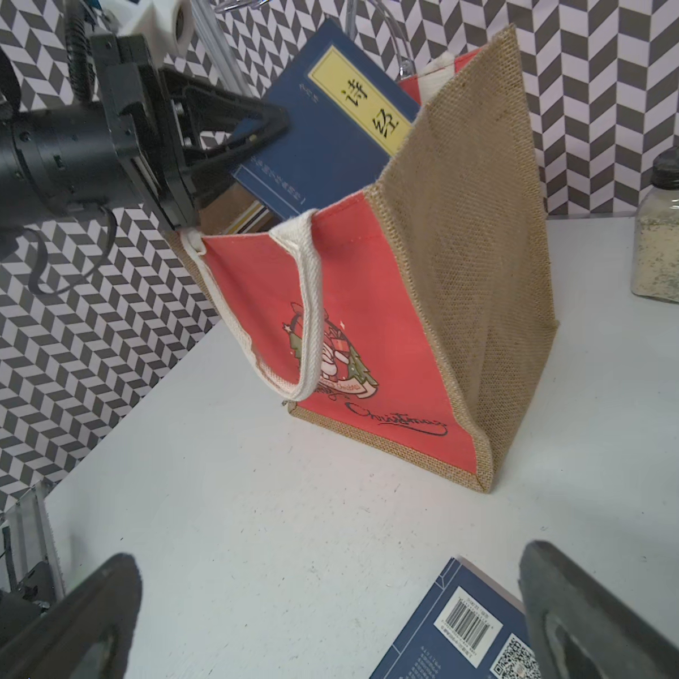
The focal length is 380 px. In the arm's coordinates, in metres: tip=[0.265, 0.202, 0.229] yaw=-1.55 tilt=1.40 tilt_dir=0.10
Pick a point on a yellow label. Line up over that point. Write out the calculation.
Yellow label: pixel (336, 76)
Going straight down, the gripper lands: below the picture
Gap right in the picture ≈ 0.057 m
Gap up in the picture ≈ 0.281 m
Picture right, in the arm's axes = (cos(yaw), sin(yaw)) = (cos(-1.55), sin(-1.55)) = (0.021, -1.000)
Picture up, in the arm's axes = (-sin(yaw), cos(yaw)) = (1.000, 0.021)
Move = gap right × picture right + gap up × picture up = 0.057 × (0.021, -1.000) + 0.281 × (1.000, 0.021) = (0.282, -0.051) m
Target = tip + move = (0.265, 0.202) + (0.282, -0.051) = (0.547, 0.151) m
Length of the move = √(0.282² + (-0.051)²) = 0.287 m
Lined up before the move (within 0.02 m)? 0.287 ≥ 0.02, so no
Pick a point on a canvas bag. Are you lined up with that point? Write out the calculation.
Canvas bag: pixel (385, 305)
Going straight down, the gripper lands: below the picture
Gap right in the picture ≈ 0.040 m
Gap up in the picture ≈ 0.142 m
Picture right, in the arm's axes = (cos(yaw), sin(yaw)) = (cos(-1.55), sin(-1.55)) = (0.021, -1.000)
Picture up, in the arm's axes = (-sin(yaw), cos(yaw)) = (1.000, 0.021)
Move = gap right × picture right + gap up × picture up = 0.040 × (0.021, -1.000) + 0.142 × (1.000, 0.021) = (0.143, -0.037) m
Target = tip + move = (0.265, 0.202) + (0.143, -0.037) = (0.408, 0.165) m
Length of the move = √(0.143² + (-0.037)²) = 0.148 m
Lined up (within 0.02 m)? 0.148 ≥ 0.02, so no
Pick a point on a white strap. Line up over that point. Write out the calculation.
White strap: pixel (291, 234)
Going straight down, the gripper lands: below the picture
Gap right in the picture ≈ 0.005 m
Gap up in the picture ≈ 0.151 m
Picture right, in the arm's axes = (cos(yaw), sin(yaw)) = (cos(-1.55), sin(-1.55)) = (0.021, -1.000)
Picture up, in the arm's axes = (-sin(yaw), cos(yaw)) = (1.000, 0.021)
Move = gap right × picture right + gap up × picture up = 0.005 × (0.021, -1.000) + 0.151 × (1.000, 0.021) = (0.151, -0.002) m
Target = tip + move = (0.265, 0.202) + (0.151, -0.002) = (0.416, 0.200) m
Length of the move = √(0.151² + (-0.002)²) = 0.151 m
Lined up before the move (within 0.02 m)? 0.151 ≥ 0.02, so no
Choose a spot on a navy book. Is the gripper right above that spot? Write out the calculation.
Navy book: pixel (351, 109)
Going straight down, the gripper lands: below the picture
Gap right in the picture ≈ 0.060 m
Gap up in the picture ≈ 0.269 m
Picture right, in the arm's axes = (cos(yaw), sin(yaw)) = (cos(-1.55), sin(-1.55)) = (0.021, -1.000)
Picture up, in the arm's axes = (-sin(yaw), cos(yaw)) = (1.000, 0.021)
Move = gap right × picture right + gap up × picture up = 0.060 × (0.021, -1.000) + 0.269 × (1.000, 0.021) = (0.270, -0.054) m
Target = tip + move = (0.265, 0.202) + (0.270, -0.054) = (0.535, 0.148) m
Length of the move = √(0.270² + (-0.054)²) = 0.275 m
Lined up (within 0.02 m)? 0.275 ≥ 0.02, so no
